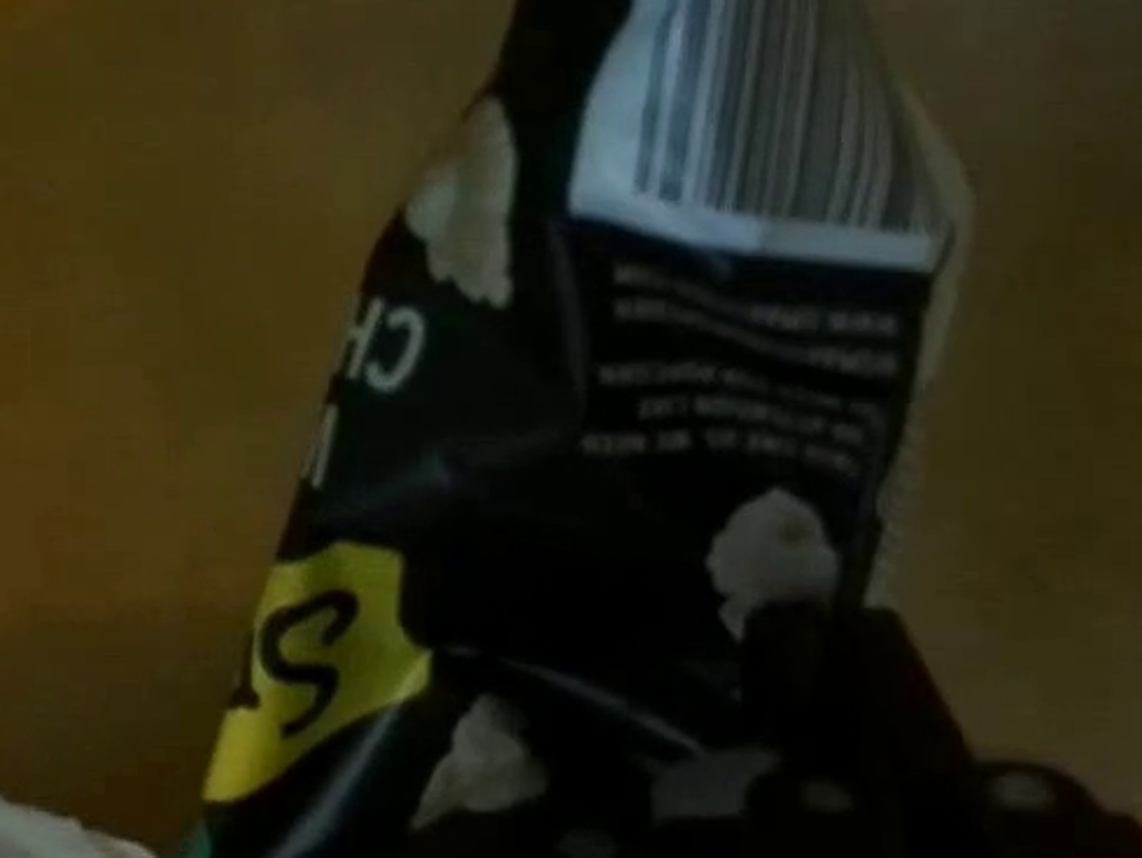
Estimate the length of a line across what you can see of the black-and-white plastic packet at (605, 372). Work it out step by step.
Actual size ≈ 4.9 cm
Endpoints: (360, 295), (895, 465)
Size in the image = √((895 − 360)² + (465 − 295)²) = 561 px
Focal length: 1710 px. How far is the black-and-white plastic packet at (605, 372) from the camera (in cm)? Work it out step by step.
Distance = focal length × actual size / size in the image = 1710 × 4.9 / 561 = 14.9 cm
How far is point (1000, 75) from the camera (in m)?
0.339
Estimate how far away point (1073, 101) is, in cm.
33.2
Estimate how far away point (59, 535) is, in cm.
49.3
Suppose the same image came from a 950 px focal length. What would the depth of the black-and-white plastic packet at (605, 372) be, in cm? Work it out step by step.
Distance = focal length × actual size / size in the image = 950 × 4.9 / 561 = 8.3 cm
